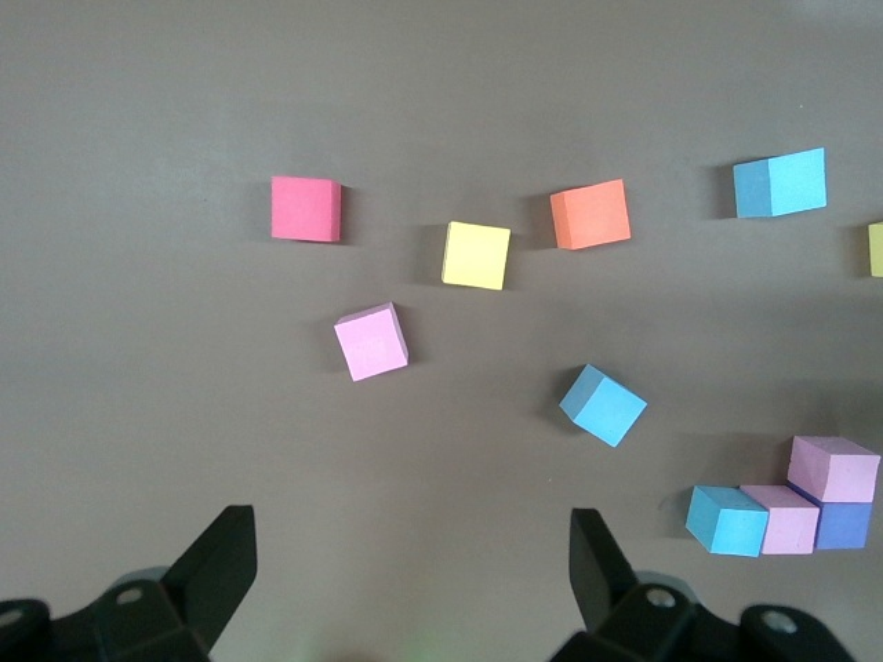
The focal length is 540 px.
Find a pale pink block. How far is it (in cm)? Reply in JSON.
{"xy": [792, 523], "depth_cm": 62.7}
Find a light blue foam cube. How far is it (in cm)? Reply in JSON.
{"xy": [596, 403], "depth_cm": 58.1}
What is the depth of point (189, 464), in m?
0.631
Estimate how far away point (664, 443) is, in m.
0.663
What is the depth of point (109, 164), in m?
0.563
